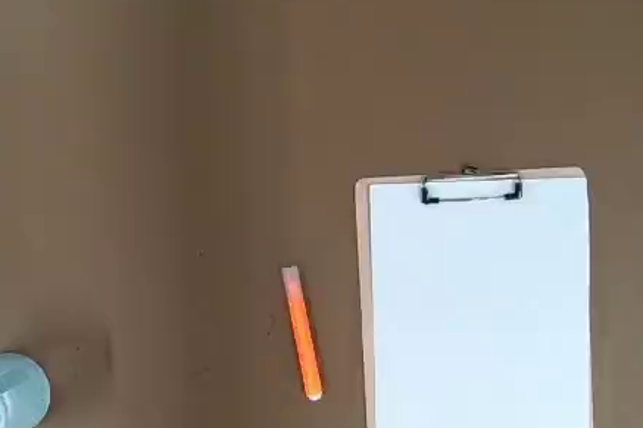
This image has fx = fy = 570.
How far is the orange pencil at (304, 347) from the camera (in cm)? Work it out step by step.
Real span ≈ 13.5 cm
Opposite edges: (289, 266), (315, 400)
Apparent span = √((315 - 289)² + (400 - 266)²) = 136 px
Depth = focal length × real span / apparent span = 570 × 13.5 / 136 = 56.6 cm
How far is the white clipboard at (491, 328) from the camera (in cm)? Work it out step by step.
Real span ≈ 22.4 cm
Opposite edges: (362, 335), (590, 324)
Apparent span = √((590 - 362)² + (335 - 324)²) = 228 px
Depth = focal length × real span / apparent span = 570 × 22.4 / 228 = 56.0 cm
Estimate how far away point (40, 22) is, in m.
0.562
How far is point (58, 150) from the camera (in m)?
0.565
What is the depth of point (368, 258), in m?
0.560
